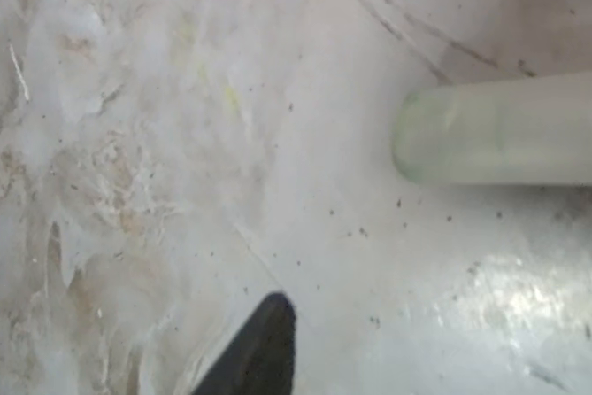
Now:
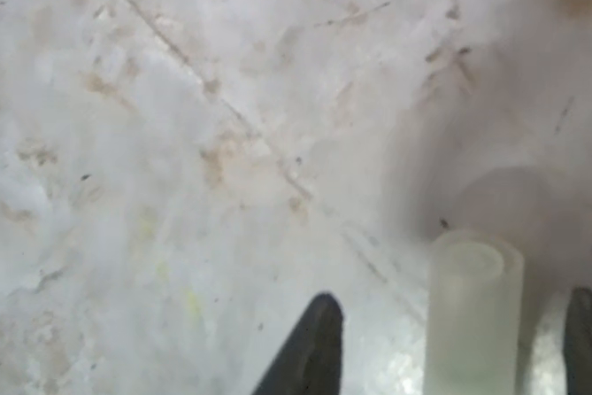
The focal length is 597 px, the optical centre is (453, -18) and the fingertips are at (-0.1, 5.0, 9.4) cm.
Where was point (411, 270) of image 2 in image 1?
[423, 20]
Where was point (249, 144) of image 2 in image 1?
out of view
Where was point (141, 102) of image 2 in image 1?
out of view
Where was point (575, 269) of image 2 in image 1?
out of view
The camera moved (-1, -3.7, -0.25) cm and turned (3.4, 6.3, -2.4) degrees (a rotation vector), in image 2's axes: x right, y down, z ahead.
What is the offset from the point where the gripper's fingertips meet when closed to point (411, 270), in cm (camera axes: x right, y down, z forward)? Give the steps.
In image 1: (423, 20)
Lens distortion: small
With the camera's turn undone = (423, 20) rotated by (-3.4, -6.3, 2.4) degrees = (354, 54)
Disparity in y = 54 - 270 = -216 px
Pixels from centre = 54 - (-18) = 72 px
Depth = (focal length × move down - pixels from centre × move ahead) / disparity = (597 × (-3.7) - 72 × (-0.25)) / (-216) = (-2208.9 - (-18)) / (-216) = -2190.9 / (-216) = 10.1 cm
Right of the camera ≈ -0.7 cm
Down from the camera ≈ 4.6 cm
Offset = (right, down, depth) - fingertips = (-0.7, 4.6, 10.1) - (-0.1, 5.0, 9.4) = (-0.6, -0.4, 0.7) cm
Between the fingers? maybe
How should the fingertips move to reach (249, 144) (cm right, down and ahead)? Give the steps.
In image 1: out of view, so can't triangulate
Estimated depth ≈ 12.5 cm
Right of the camera ≈ -4.3 cm
Down from the camera ≈ 3.2 cm
Offset = (right, down, depth) - fingertips = (-4.3, 3.2, 12.5) - (-0.1, 5.0, 9.4) = (-4.2, -1.8, 3.1) cm
Between the fingers? no
